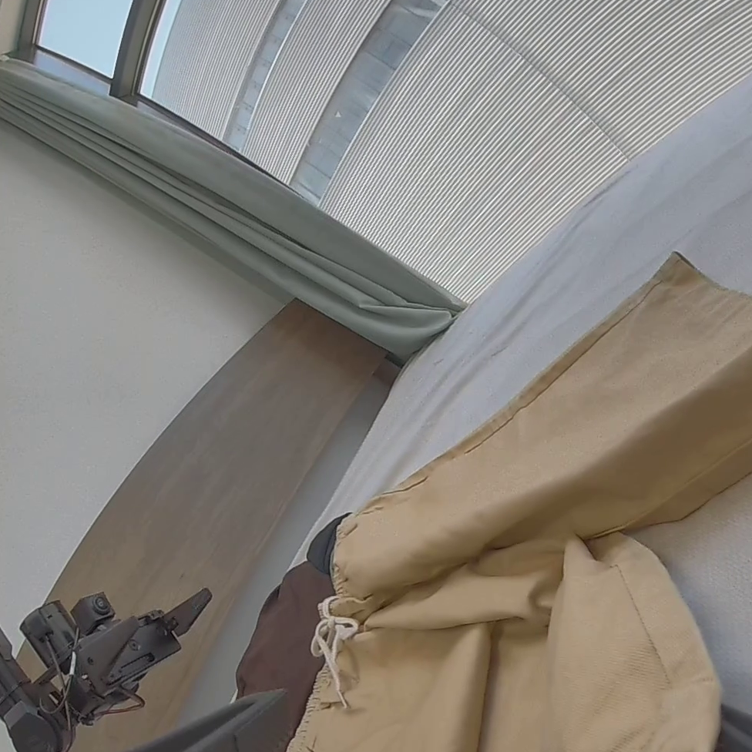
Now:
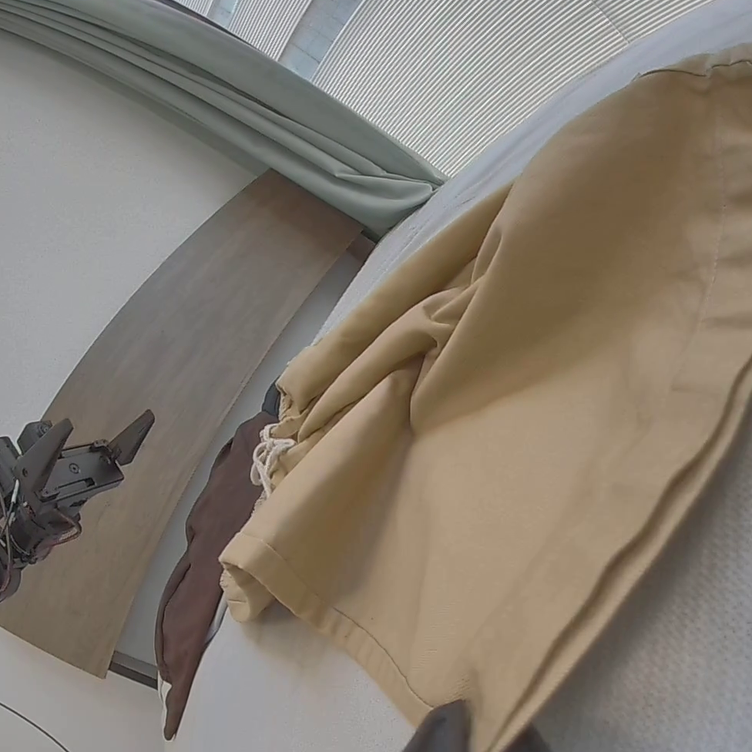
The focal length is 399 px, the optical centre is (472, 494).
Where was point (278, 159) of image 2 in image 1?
[303, 290]
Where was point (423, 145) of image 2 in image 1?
[439, 273]
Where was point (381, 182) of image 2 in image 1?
[402, 312]
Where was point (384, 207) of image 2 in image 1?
[406, 335]
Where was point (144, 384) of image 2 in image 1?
[183, 514]
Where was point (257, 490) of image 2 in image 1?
[318, 662]
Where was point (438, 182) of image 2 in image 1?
[456, 309]
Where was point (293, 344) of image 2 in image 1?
[326, 472]
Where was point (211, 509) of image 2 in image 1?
[265, 665]
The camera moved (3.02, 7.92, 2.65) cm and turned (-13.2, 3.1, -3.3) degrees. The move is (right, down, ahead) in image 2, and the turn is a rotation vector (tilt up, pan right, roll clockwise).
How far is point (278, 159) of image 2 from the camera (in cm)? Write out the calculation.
Same point in image 1: (303, 290)
Lens distortion: too large to triangulate
Estimated depth ≈ 90.2 cm
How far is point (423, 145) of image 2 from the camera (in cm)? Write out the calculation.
Same point in image 1: (439, 273)
Lens distortion: too large to triangulate
Estimated depth ≈ 95.7 cm
